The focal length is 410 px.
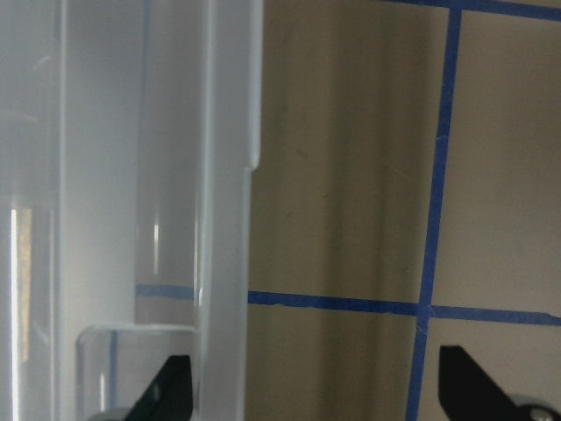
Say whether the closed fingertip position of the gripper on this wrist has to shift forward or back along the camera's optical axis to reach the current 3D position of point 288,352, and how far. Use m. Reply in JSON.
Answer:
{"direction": "forward", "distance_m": 0.158}

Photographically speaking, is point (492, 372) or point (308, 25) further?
point (492, 372)

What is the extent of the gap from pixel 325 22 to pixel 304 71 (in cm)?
3.9

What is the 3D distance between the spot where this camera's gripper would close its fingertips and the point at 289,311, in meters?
0.157

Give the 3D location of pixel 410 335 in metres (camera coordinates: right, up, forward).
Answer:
(0.101, -0.099, 0.322)

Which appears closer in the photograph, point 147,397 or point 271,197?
point 147,397

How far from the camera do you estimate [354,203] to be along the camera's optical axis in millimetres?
313

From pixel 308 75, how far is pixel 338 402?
254 mm

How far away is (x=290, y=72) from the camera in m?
0.305

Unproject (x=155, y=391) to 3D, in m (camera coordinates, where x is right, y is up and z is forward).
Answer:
(-0.036, -0.052, 0.117)

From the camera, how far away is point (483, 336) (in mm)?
325

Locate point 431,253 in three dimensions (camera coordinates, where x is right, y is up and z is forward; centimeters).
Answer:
(11.7, -3.3, 31.9)

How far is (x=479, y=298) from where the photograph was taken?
1.059ft

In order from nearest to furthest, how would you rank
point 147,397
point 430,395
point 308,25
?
point 147,397, point 308,25, point 430,395

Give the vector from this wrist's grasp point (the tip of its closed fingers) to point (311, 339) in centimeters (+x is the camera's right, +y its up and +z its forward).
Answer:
(1.1, -4.3, 15.8)

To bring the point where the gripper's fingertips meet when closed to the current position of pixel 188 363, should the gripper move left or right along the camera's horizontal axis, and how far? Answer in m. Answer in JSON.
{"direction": "left", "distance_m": 0.044}

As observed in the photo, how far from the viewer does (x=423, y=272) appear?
0.319m

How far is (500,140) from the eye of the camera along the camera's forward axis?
316 millimetres

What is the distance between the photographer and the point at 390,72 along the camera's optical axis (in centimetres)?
30.8

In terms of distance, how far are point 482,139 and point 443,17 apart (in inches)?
3.82

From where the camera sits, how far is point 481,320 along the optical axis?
32.4 centimetres

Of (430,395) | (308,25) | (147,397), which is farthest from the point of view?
(430,395)

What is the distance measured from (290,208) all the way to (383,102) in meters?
0.107

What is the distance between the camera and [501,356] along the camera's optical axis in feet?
1.072

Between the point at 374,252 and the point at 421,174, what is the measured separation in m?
0.069

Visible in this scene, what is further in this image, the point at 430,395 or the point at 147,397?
the point at 430,395

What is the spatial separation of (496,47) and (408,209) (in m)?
0.140
